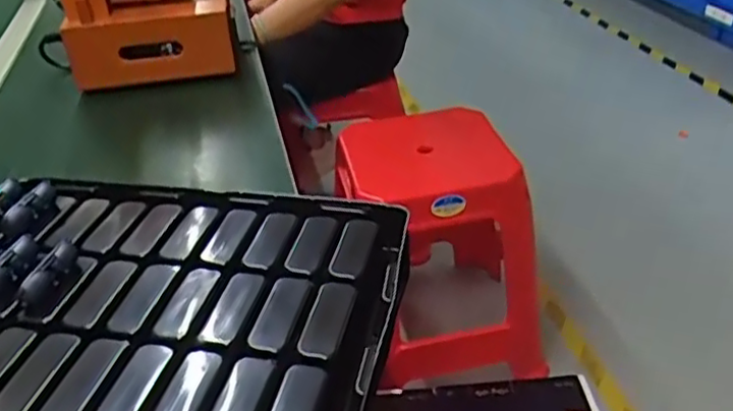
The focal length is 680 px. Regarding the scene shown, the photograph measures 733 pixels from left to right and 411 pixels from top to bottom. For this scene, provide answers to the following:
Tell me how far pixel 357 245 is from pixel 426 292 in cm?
113.0

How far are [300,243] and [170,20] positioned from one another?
0.48 metres

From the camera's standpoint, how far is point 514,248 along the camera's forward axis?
1.26 meters

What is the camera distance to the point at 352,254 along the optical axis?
0.47 metres

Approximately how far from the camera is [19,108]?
1.14 metres

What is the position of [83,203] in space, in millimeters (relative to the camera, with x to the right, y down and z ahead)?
(-229, -1, 552)

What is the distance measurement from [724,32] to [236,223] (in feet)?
8.10

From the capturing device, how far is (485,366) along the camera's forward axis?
4.268 feet

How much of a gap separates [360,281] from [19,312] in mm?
220

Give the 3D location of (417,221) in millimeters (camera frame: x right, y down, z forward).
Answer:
(88, 27, 1171)

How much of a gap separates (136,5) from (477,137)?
637 millimetres

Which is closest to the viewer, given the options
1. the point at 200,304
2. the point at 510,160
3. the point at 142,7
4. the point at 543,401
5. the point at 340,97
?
the point at 200,304

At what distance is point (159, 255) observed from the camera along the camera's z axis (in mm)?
478

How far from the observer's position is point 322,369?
386mm

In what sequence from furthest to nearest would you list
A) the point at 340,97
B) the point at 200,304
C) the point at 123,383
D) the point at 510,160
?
the point at 340,97 > the point at 510,160 > the point at 200,304 > the point at 123,383

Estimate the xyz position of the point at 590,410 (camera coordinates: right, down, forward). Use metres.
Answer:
(0.363, 0.332, 1.102)

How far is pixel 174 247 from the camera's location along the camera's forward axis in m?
0.49

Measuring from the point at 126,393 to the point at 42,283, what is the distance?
11.4 cm

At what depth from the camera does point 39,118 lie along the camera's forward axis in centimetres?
115.5

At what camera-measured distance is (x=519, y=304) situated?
1.28 m

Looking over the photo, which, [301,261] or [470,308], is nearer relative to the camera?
[301,261]

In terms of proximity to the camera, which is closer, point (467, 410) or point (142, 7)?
point (142, 7)

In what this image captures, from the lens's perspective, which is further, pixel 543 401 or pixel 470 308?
pixel 470 308
